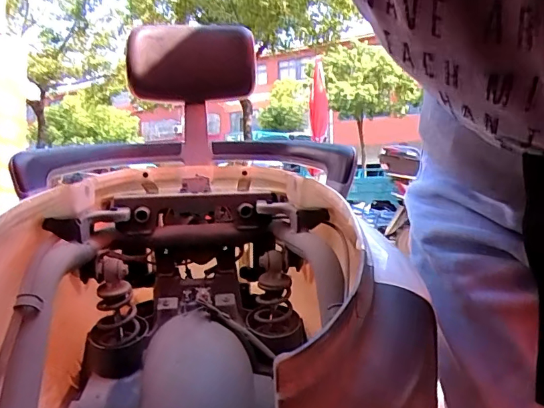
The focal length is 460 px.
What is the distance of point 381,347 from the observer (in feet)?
0.759

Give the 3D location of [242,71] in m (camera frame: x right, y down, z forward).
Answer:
(-0.051, -0.228, 0.792)

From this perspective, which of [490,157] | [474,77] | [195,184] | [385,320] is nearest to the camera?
[474,77]

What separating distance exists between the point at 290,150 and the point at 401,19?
50.9cm

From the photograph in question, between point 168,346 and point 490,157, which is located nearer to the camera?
point 490,157

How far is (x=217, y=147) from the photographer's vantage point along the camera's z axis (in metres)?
0.831

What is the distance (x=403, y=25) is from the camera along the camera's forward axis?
0.764ft

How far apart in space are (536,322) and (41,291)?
0.461 metres

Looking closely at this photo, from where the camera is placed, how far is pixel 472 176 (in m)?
0.392

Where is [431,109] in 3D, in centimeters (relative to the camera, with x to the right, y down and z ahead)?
(14.9, -8.8, 43.0)

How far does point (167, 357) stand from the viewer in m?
0.607

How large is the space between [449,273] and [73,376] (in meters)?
0.554

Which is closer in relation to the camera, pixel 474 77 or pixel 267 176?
pixel 474 77

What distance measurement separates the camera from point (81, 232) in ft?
1.868

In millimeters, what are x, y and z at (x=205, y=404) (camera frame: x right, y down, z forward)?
(-83, 253, 579)

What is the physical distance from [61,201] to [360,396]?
0.441 m

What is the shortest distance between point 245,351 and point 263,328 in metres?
0.063

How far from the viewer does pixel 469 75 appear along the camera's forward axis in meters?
0.230

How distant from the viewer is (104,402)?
59.6 cm

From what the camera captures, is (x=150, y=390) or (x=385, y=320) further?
(x=150, y=390)

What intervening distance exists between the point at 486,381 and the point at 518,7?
0.951 feet

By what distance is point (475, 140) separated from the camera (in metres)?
0.370

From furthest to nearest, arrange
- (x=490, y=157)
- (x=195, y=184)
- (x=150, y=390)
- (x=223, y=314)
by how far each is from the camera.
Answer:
(x=195, y=184)
(x=223, y=314)
(x=150, y=390)
(x=490, y=157)
